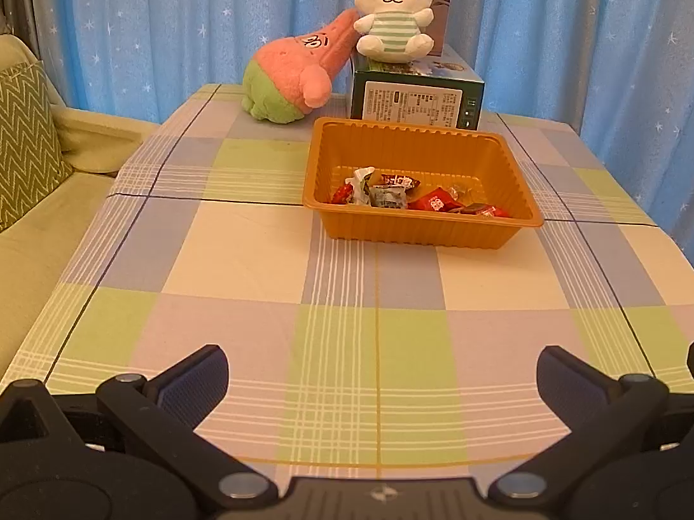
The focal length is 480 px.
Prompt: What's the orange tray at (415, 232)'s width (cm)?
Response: 27.5 cm

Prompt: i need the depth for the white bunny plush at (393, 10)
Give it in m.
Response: 0.676 m

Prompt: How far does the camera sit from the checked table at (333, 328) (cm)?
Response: 44.7 cm

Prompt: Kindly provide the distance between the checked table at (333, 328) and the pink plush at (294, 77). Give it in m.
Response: 0.461 m

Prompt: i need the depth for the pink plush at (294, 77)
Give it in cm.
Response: 73.7 cm

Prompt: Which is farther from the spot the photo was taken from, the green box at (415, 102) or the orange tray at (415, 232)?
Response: the green box

